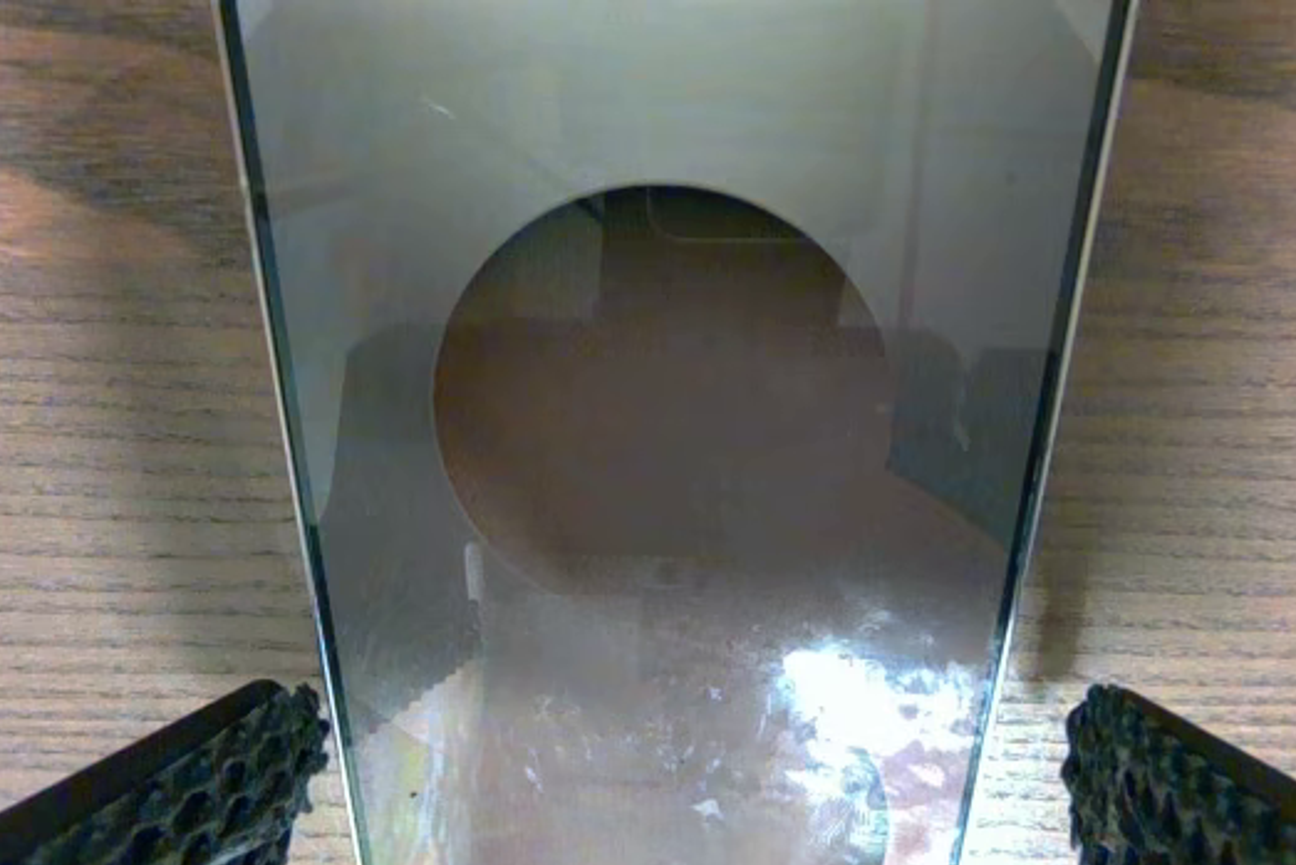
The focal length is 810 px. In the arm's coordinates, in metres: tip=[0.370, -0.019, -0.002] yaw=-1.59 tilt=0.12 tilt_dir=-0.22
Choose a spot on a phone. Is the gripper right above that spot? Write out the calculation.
Phone: pixel (675, 373)
Spot straight below the gripper: (684, 702)
Error right in the image ≈ -0.002 m
Error up in the image ≈ 0.042 m
Image right, in the arm's axes = (cos(yaw), sin(yaw)) = (cos(-1.59), sin(-1.59)) = (-0.019, -1.000)
Image up, in the arm's axes = (-sin(yaw), cos(yaw)) = (1.000, -0.019)
Move = error right · image right + error up · image up = -0.002 · (-0.019, -1.000) + 0.042 · (1.000, -0.019) = (0.042, 0.001) m
New position = tip + move = (0.370, -0.019) + (0.042, 0.001) = (0.412, -0.018) m
Length of the move = √(0.042² + 0.001²) = 0.042 m
Lined up (within 0.02 m)? 0.042 ≥ 0.02, so no
